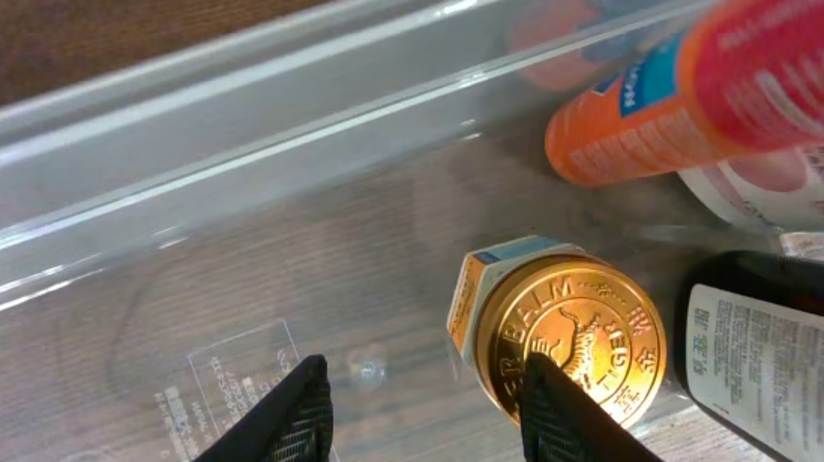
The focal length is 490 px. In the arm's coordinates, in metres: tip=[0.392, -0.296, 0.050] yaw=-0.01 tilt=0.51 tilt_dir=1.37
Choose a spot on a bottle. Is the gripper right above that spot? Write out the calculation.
Bottle: at (791, 344)
Where the gripper would land: (408, 323)
Error right in the image ≈ 0.090 m
Error up in the image ≈ 0.002 m
Image right, in the arm's axes = (cos(yaw), sin(yaw)) = (cos(-0.01), sin(-0.01)) = (1.000, -0.010)
Image up, in the arm's axes = (-sin(yaw), cos(yaw)) = (0.010, 1.000)
Move = error right × image right + error up × image up = 0.090 × (1.000, -0.010) + 0.002 × (0.010, 1.000) = (0.090, 0.001) m
New position = tip + move = (0.392, -0.296) + (0.090, 0.001) = (0.482, -0.295) m
Length of the move = √(0.090² + 0.001²) = 0.090 m
Lined up (within 0.02 m)? 0.090 ≥ 0.02, so no
